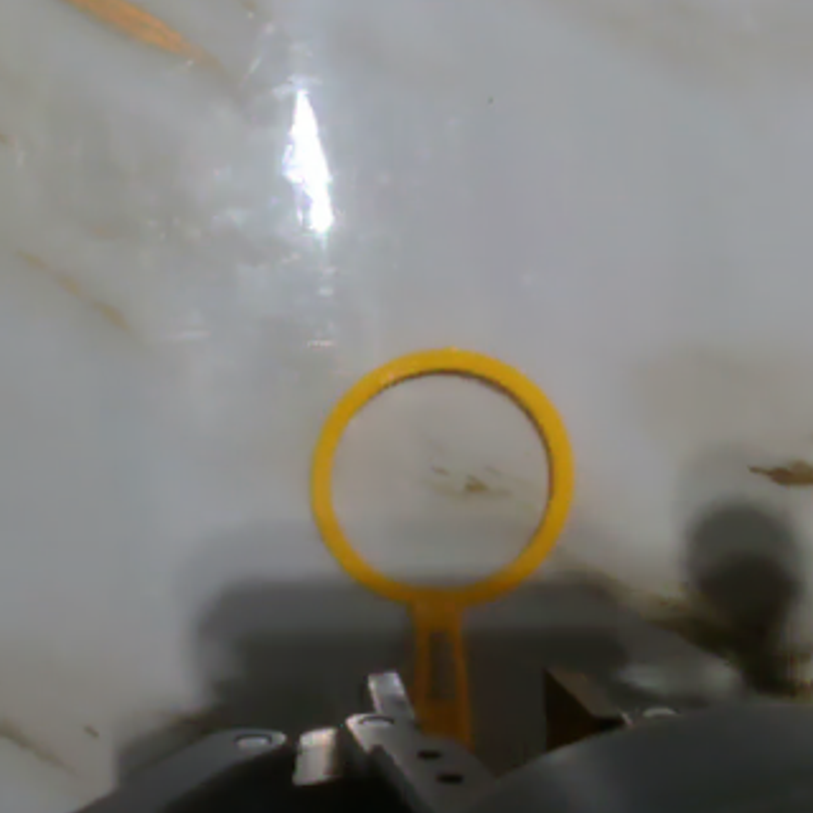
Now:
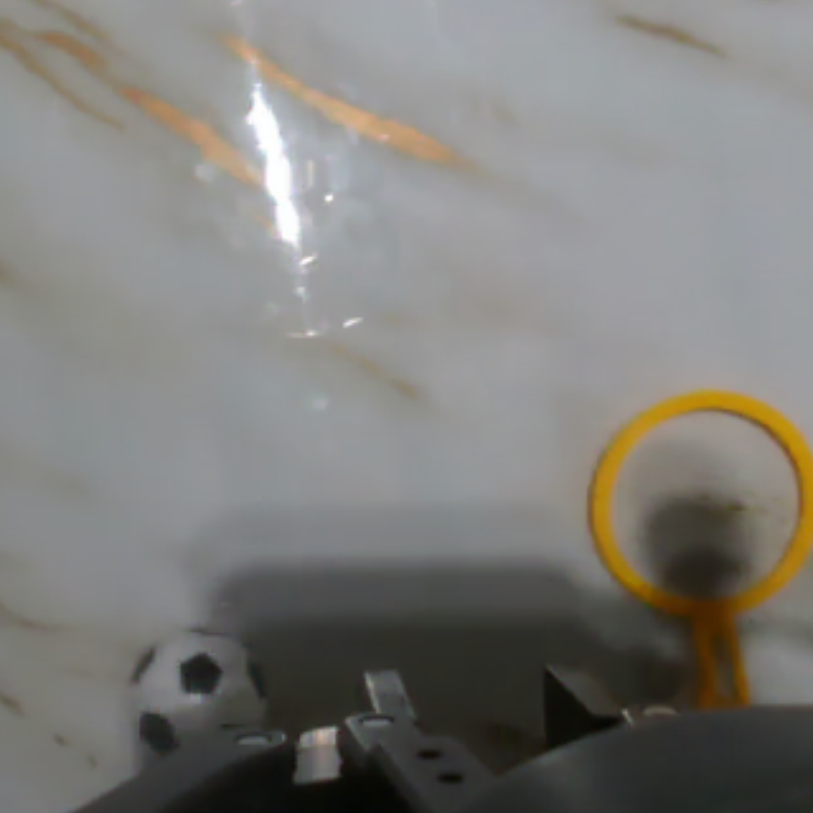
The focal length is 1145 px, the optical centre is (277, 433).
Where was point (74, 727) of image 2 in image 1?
out of view
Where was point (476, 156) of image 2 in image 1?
[211, 54]
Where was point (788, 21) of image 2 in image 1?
out of view
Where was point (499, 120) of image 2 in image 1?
[240, 16]
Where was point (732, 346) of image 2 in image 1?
[486, 302]
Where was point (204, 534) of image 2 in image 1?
out of view
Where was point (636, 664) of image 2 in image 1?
[349, 657]
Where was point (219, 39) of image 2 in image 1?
out of view
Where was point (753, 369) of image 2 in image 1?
[507, 331]
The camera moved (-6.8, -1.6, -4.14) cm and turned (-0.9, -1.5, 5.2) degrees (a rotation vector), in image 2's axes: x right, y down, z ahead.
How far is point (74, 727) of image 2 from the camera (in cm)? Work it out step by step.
Match in image 1: out of view, so can't triangulate
Depth by eye ≈ 31.1 cm
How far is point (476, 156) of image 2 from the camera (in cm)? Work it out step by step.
Match in image 1: (211, 54)
Lens distortion: small
Corrected for the turn = (211, 54) rotated by (0.9, 1.5, -5.2) degrees = (206, 41)
Shift in x = 206 - 476 = -270 px
Pixels from centre = 206 - 277 = -71 px
Depth = (focal length * move right - pixels from centre * move ahead) / shift = (1145 * (-6.8) - (-71) * (-4.14)) / (-270) = (-7786 - 293.94) / (-270) = -8079.94 / (-270) = 29.9 cm
